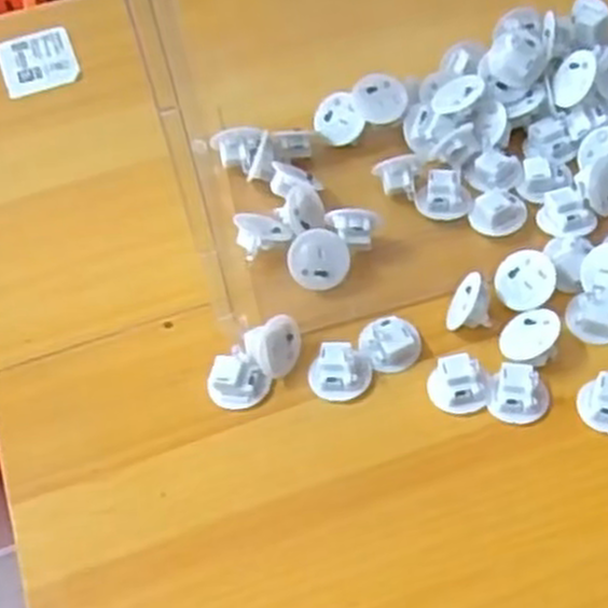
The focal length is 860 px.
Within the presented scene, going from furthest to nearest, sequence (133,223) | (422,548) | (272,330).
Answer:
(133,223) > (272,330) > (422,548)

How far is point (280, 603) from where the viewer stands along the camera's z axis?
1.281 feet

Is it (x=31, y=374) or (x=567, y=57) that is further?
(x=567, y=57)

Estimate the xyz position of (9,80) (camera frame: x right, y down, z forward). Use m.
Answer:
(-0.195, -0.147, 0.606)

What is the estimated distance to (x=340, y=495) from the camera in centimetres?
41.9

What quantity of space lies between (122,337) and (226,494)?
111 millimetres

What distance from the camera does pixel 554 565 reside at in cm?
38.6

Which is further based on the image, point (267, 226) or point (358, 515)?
point (267, 226)

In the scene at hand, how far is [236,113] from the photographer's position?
1.886ft

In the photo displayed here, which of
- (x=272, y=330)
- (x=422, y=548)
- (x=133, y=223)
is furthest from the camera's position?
(x=133, y=223)

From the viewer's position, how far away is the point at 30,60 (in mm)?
619

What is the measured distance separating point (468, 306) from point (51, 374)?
0.732 ft

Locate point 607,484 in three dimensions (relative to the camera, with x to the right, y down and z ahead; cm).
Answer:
(14.9, 8.9, 40.6)

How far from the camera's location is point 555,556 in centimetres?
38.8

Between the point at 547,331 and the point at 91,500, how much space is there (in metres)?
0.245

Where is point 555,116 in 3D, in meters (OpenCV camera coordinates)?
(0.152, -0.112, 0.520)

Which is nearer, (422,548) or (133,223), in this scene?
(422,548)

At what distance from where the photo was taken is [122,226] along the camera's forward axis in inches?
20.16

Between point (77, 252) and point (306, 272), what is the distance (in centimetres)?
13.4

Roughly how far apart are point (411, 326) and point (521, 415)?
7.4cm

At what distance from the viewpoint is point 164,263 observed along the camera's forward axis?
50.1cm

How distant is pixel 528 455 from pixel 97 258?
26.4 centimetres

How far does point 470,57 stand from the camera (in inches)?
21.21
